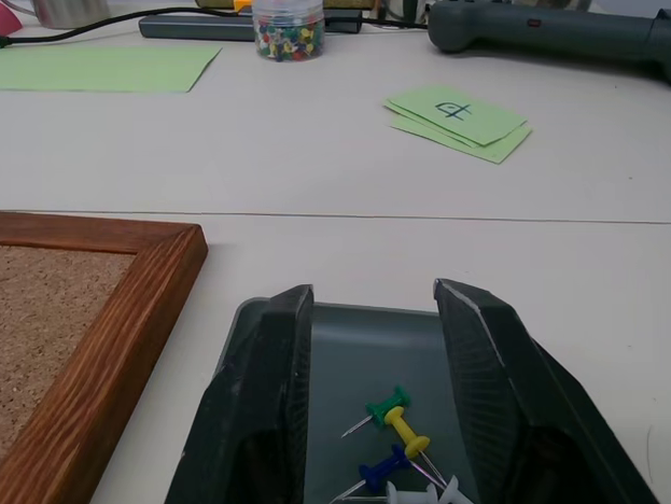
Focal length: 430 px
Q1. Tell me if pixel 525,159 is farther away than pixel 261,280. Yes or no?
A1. Yes

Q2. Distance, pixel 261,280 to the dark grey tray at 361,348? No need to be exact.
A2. 5 cm

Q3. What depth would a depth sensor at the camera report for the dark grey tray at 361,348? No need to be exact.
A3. 15 cm

